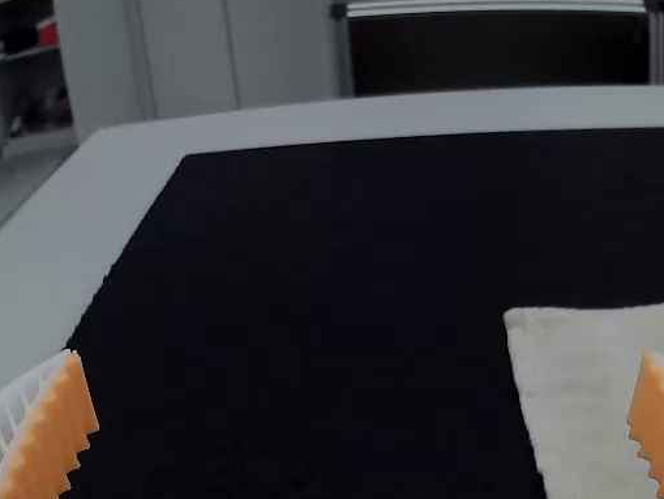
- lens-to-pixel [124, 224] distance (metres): 0.74
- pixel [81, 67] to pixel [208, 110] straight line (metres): 0.76
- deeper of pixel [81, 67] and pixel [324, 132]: pixel [81, 67]
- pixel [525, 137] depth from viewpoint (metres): 0.83
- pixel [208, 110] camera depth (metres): 3.72
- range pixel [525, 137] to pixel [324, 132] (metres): 0.27
